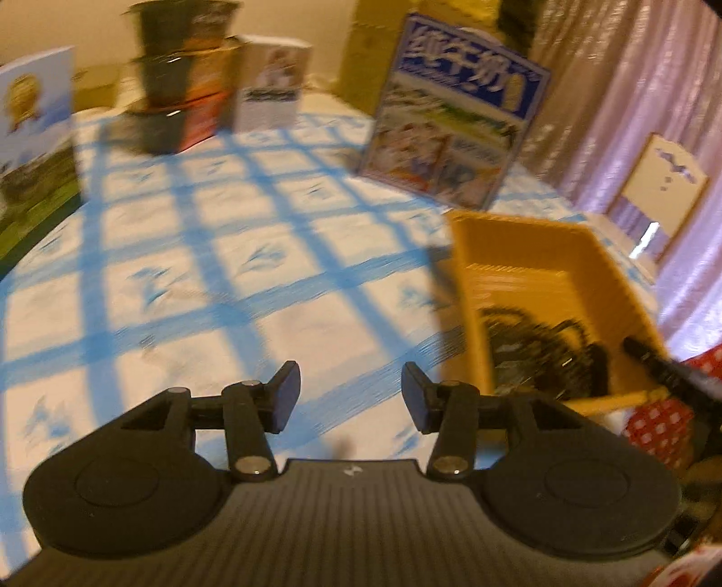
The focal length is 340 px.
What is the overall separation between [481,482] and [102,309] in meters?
0.296

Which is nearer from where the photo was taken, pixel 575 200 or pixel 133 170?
pixel 133 170

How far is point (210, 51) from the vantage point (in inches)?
15.30

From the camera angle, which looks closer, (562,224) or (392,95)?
(562,224)

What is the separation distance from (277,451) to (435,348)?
0.166m

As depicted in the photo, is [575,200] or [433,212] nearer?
[433,212]

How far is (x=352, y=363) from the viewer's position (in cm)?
26.2

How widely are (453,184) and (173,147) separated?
45.1cm

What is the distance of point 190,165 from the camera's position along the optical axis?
429mm

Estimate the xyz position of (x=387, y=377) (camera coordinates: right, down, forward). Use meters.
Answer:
(0.028, 0.072, 0.260)

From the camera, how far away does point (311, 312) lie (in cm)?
29.1

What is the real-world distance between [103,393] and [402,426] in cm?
22.0

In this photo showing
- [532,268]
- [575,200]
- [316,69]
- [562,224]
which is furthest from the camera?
[575,200]

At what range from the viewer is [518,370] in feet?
0.858

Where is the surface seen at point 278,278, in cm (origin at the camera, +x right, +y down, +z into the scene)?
(-6.9, -0.7, 31.1)

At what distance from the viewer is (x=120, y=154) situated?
1.372 feet

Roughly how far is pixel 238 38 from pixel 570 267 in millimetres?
659

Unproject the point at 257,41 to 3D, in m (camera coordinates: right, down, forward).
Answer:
(-0.164, -0.423, 0.452)

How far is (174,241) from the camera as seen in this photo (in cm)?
31.1

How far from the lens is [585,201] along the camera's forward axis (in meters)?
1.391

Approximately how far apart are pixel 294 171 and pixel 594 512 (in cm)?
51.2

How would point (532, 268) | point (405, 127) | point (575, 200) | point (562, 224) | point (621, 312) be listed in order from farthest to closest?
1. point (575, 200)
2. point (405, 127)
3. point (532, 268)
4. point (562, 224)
5. point (621, 312)

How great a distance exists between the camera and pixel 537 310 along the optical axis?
356 mm
